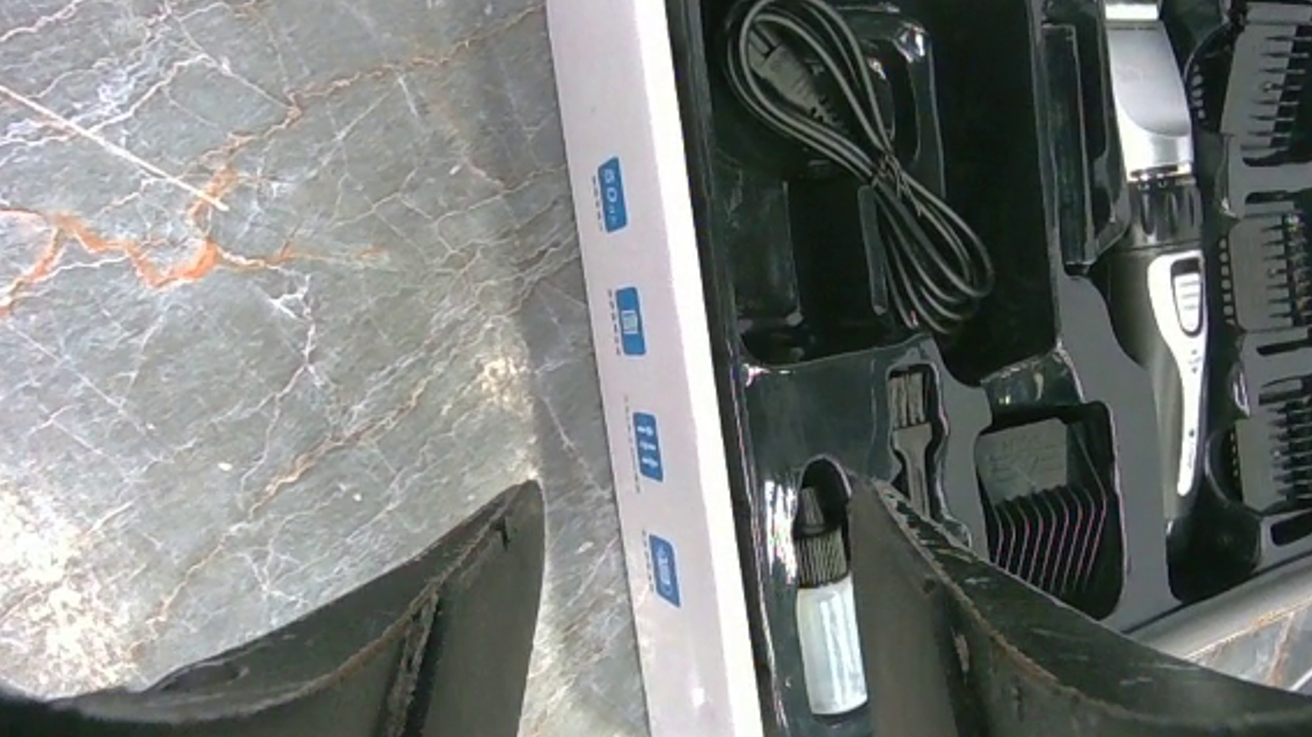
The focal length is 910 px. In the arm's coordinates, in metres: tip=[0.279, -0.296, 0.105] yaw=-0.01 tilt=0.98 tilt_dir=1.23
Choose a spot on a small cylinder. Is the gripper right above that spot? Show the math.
Small cylinder: at (831, 610)
Going straight down, the gripper lands at: (539, 474)
Error right in the picture ≈ 0.052 m
Error up in the picture ≈ -0.029 m
Picture right, in the arm's axes = (cos(yaw), sin(yaw)) = (cos(-0.01), sin(-0.01)) = (1.000, -0.010)
Picture up, in the arm's axes = (-sin(yaw), cos(yaw)) = (0.010, 1.000)
Move = error right · picture right + error up · picture up = 0.052 · (1.000, -0.010) + (-0.029) · (0.010, 1.000) = (0.052, -0.030) m
Goal = tip + move = (0.279, -0.296) + (0.052, -0.030) = (0.331, -0.326) m
Length of the move = √(0.052² + (-0.030)²) = 0.060 m
Lined up (within 0.02 m)? 0.060 ≥ 0.02, so no
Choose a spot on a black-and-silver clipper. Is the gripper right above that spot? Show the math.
Black-and-silver clipper: at (1157, 274)
Going straight down, the gripper lands at: (539, 474)
Error right in the picture ≈ 0.167 m
Error up in the picture ≈ 0.056 m
Picture right, in the arm's axes = (cos(yaw), sin(yaw)) = (cos(-0.01), sin(-0.01)) = (1.000, -0.010)
Picture up, in the arm's axes = (-sin(yaw), cos(yaw)) = (0.010, 1.000)
Move = error right · picture right + error up · picture up = 0.167 · (1.000, -0.010) + 0.056 · (0.010, 1.000) = (0.168, 0.054) m
Goal = tip + move = (0.279, -0.296) + (0.168, 0.054) = (0.447, -0.242) m
Length of the move = √(0.168² + 0.054²) = 0.176 m
Lined up (within 0.02 m)? 0.176 ≥ 0.02, so no
